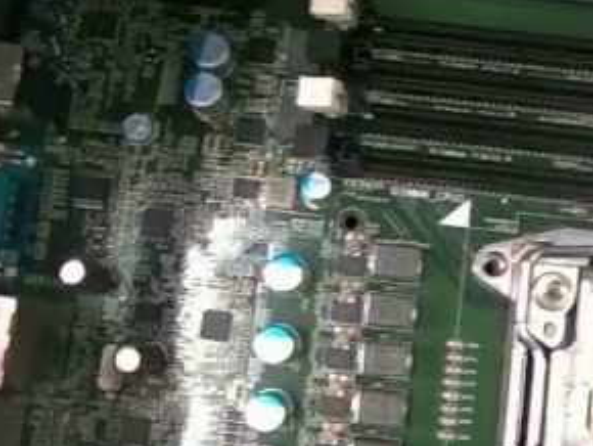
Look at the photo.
Operator: How far does the camera sit from the spot at 577,342? I need it in mm. Just the number.
Robot: 166
Operator: Report the point-to-point distance between the spot at 577,342 and the green motherboard at 170,129. I need it in mm. Just the number.
Robot: 103
Operator: In this picture, how far from the camera is the spot at 499,160? I need it in mm. Just the number.
Robot: 179
Operator: How far away from the viewer does the green motherboard at 170,129 sit? I need it in mm. Just the number.
Robot: 191
